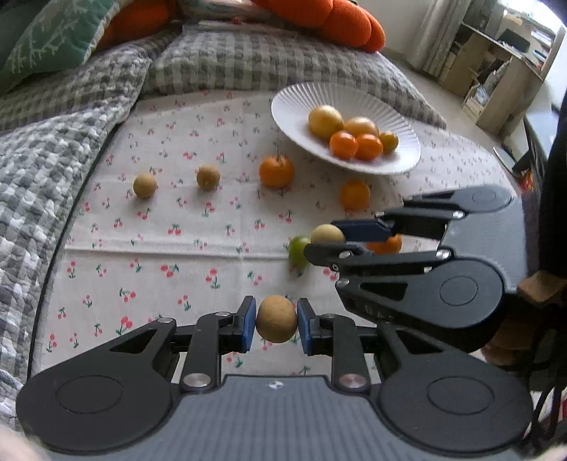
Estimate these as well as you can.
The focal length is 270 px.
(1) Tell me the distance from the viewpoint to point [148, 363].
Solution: 6.3 cm
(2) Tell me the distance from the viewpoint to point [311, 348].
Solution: 9.9 cm
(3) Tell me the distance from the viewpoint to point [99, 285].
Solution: 21.0 cm
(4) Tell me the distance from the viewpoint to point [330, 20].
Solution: 38.3 cm
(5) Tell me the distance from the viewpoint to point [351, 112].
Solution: 37.2 cm
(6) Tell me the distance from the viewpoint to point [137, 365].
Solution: 6.1 cm
